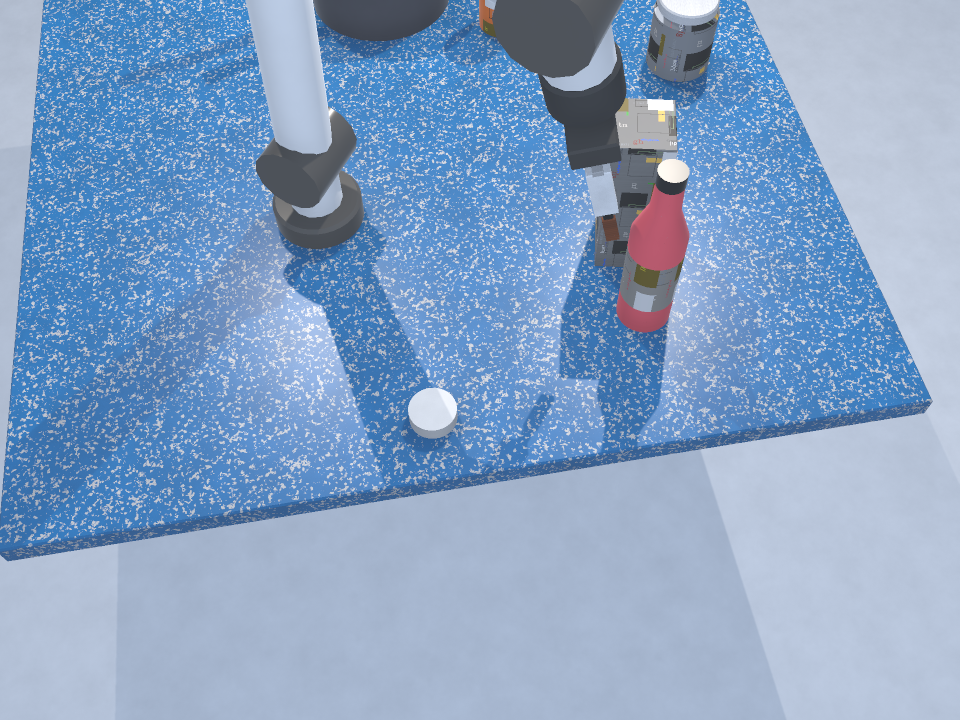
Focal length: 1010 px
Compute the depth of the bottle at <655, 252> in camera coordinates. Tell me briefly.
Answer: Around 101.5 cm.
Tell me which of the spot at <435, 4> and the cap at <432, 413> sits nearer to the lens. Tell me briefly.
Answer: The cap at <432, 413> is closest.
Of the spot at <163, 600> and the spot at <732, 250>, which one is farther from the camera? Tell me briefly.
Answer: Farther: the spot at <163, 600>
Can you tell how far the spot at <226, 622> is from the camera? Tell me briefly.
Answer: Around 173.9 cm.
